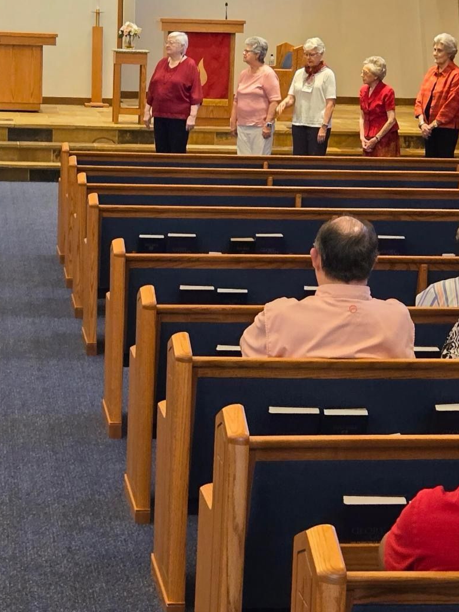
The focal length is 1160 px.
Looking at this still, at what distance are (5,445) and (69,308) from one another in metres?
1.94

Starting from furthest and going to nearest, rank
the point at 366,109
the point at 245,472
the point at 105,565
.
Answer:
1. the point at 366,109
2. the point at 105,565
3. the point at 245,472

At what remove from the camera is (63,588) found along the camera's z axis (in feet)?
9.74

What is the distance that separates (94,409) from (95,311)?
2.52ft

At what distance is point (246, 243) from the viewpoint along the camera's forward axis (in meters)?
5.04

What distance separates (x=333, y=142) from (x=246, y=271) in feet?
24.4

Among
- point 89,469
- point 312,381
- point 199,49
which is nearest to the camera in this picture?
point 312,381

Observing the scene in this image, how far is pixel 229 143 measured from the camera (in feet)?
37.7

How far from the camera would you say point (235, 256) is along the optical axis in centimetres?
417

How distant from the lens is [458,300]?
3529mm

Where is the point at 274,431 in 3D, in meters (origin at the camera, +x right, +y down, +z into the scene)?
(0.10, 0.28, 2.64)

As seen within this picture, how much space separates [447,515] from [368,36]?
12.7 metres

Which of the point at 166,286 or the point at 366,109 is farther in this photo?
the point at 366,109

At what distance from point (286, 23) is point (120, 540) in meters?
11.2

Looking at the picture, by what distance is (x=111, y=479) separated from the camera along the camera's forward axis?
3.72 metres

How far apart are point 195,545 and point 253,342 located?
65 cm

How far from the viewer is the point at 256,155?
24.4 ft

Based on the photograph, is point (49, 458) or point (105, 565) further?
point (49, 458)

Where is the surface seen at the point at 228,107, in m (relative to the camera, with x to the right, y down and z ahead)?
(-0.01, -1.98, 11.63)

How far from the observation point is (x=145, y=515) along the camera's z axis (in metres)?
3.39

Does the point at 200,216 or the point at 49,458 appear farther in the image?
the point at 200,216

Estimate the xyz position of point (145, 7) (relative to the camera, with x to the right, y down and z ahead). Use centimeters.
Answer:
(-96, -339, 1328)

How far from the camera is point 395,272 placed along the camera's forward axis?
4.36 m
